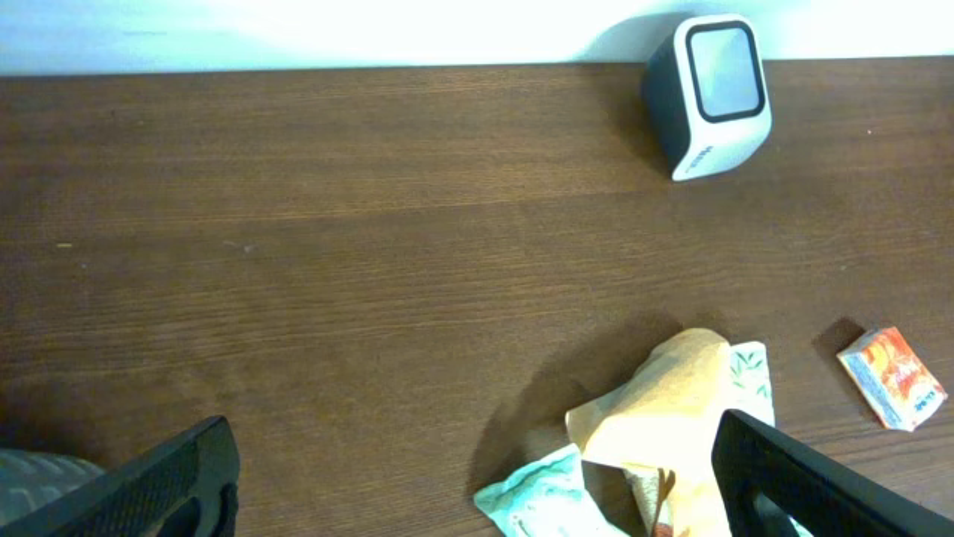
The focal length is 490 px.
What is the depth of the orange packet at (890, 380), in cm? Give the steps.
Actual size ≈ 5.7 cm
Endpoints: (866, 398), (919, 360)
Size in pixels = √((919 − 866)² + (398 − 360)²) = 65 px
Distance = focal length × actual size / size in pixels = 490 × 5.7 / 65 = 43.0 cm
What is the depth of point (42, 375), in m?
0.33
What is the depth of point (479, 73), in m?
0.47
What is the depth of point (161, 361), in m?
0.34
